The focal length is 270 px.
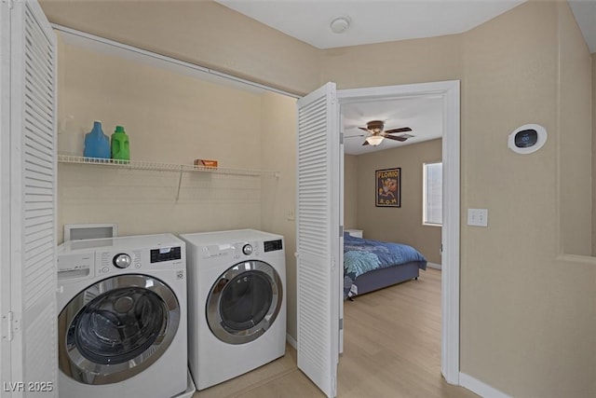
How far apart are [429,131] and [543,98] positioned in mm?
3040

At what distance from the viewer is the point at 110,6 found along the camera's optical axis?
4.32 ft

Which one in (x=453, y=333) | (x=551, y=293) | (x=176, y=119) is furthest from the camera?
(x=176, y=119)

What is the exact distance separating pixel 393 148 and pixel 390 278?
301 centimetres

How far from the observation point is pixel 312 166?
6.00ft

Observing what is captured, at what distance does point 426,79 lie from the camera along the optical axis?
190 cm

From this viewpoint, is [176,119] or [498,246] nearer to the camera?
[498,246]

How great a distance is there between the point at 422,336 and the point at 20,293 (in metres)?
2.87

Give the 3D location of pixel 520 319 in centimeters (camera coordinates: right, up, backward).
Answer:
(135, -73, -161)

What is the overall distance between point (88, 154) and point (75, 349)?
4.05 feet

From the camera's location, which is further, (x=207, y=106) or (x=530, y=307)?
(x=207, y=106)

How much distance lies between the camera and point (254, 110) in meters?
2.78

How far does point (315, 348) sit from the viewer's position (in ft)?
5.98

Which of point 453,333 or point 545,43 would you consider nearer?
point 545,43

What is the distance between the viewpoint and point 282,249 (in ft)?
6.91

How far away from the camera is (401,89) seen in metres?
1.91

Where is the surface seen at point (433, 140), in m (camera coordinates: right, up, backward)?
(2.55, 1.10, -5.01)

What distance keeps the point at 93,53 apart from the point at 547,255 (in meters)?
3.32

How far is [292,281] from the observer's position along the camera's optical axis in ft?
7.67

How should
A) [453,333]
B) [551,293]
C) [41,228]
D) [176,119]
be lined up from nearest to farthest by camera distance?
[41,228] → [551,293] → [453,333] → [176,119]

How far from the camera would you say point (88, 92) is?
1988mm

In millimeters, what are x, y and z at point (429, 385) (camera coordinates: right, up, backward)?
(924, -1306, -1867)

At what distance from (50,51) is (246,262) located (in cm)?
151
